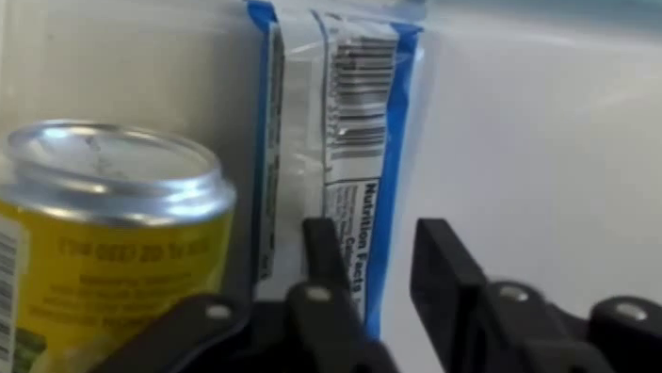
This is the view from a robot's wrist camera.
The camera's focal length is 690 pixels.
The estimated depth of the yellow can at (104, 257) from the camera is 13.1 cm.
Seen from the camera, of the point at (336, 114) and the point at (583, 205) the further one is the point at (583, 205).
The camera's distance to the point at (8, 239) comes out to 13.1 cm.
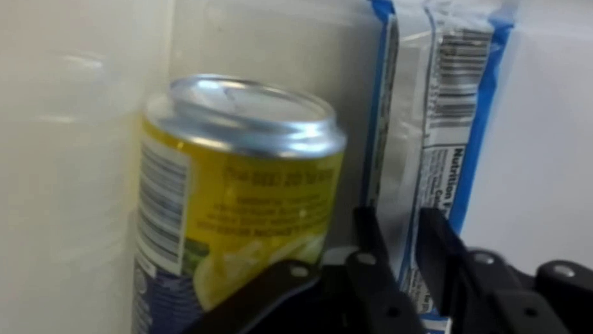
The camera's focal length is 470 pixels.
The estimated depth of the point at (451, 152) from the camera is 17.0 cm.
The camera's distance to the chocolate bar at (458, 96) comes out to 16.4 cm.
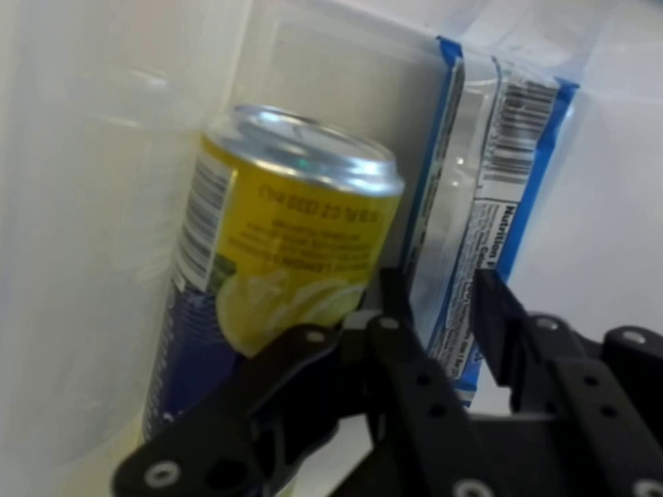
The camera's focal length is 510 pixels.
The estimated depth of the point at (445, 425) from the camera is 8.3 cm.
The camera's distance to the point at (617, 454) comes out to 7.5 cm.
